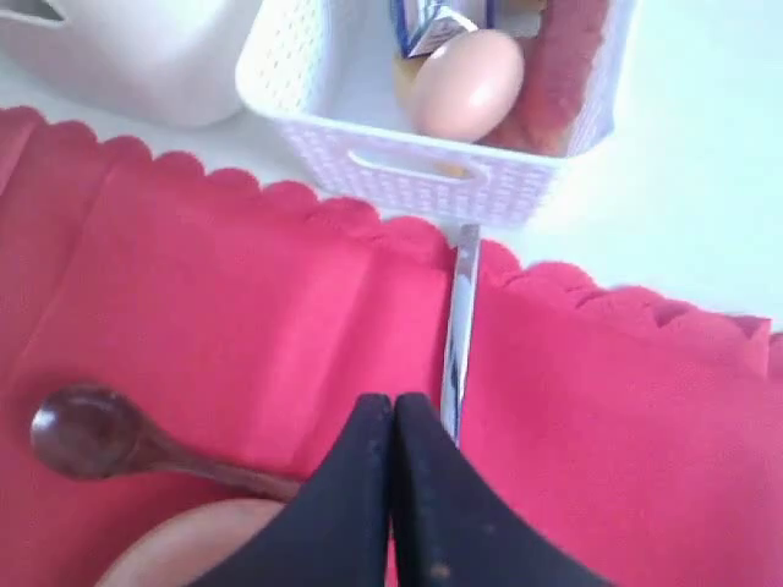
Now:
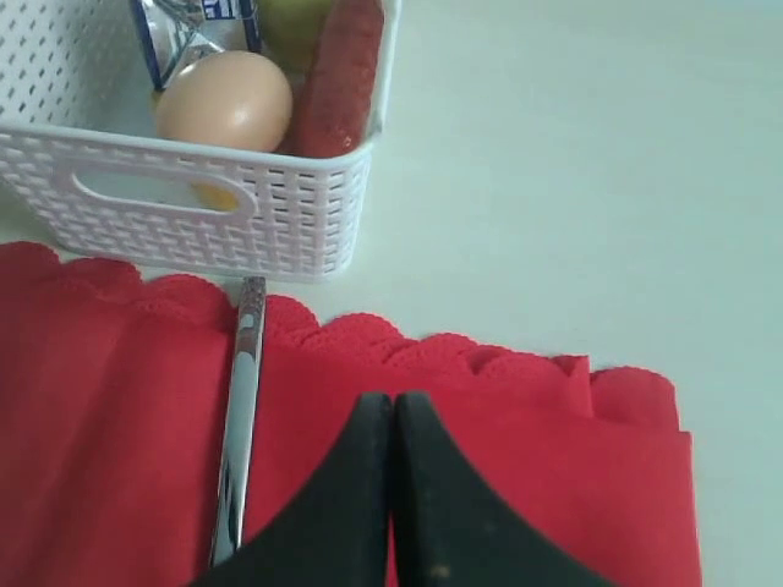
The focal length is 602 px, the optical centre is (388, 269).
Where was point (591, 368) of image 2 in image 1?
[772, 331]
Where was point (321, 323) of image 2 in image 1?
[524, 267]
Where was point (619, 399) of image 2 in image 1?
out of view
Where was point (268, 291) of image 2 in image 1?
[481, 236]
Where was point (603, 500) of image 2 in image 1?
[764, 446]
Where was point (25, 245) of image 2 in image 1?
[291, 184]
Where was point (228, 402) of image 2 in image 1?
[449, 327]
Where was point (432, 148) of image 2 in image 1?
[639, 101]
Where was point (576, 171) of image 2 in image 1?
out of view
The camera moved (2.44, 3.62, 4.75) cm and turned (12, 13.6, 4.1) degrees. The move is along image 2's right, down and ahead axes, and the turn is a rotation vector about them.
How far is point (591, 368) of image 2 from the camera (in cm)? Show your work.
Match in image 1: (772, 331)
Lens distortion: small
Without the rotation = (772, 331) rotated by (-12, -13.6, -4.1) degrees = (612, 428)
Disparity in y = 428 - 368 = 60 px
Pixels from centre = 428 - 269 = 159 px
Depth = (focal length * move down - pixels from centre * move ahead) / disparity = (602 * 3.62 - 159 * 4.75) / 60 = (2179.24 - 755.25) / 60 = 1423.99 / 60 = 23.7 cm
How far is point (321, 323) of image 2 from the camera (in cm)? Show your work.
Match in image 1: (524, 267)
Lens distortion: small
Without the rotation = (524, 267) rotated by (-12, -13.6, -4.1) degrees = (384, 389)
Disparity in y = 389 - 323 = 66 px
Pixels from centre = 389 - 269 = 120 px
Depth = (focal length * move down - pixels from centre * move ahead) / disparity = (602 * 3.62 - 120 * 4.75) / 66 = (2179.24 - 570) / 66 = 1609.24 / 66 = 24.4 cm
